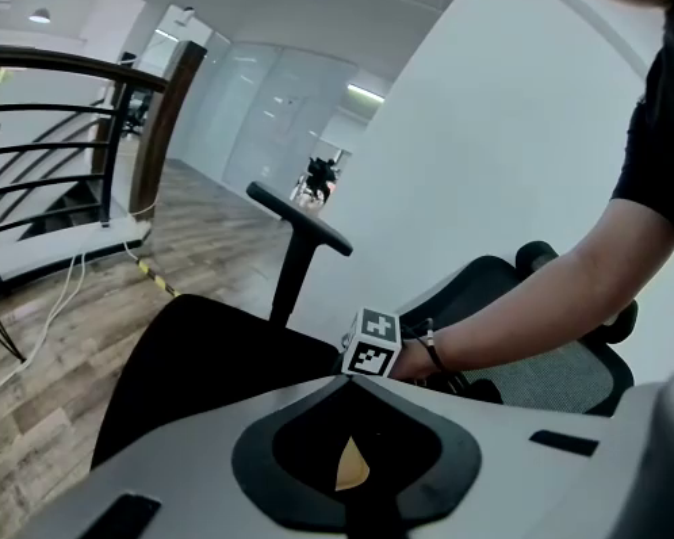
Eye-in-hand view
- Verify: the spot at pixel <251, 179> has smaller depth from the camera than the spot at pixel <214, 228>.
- no
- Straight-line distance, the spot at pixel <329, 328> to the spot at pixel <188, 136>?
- 14 feet
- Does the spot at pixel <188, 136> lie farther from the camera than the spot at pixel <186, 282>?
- yes
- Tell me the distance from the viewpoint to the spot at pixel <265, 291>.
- 5 feet
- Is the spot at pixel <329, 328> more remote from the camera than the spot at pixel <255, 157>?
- no
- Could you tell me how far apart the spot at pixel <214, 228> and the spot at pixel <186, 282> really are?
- 3 feet
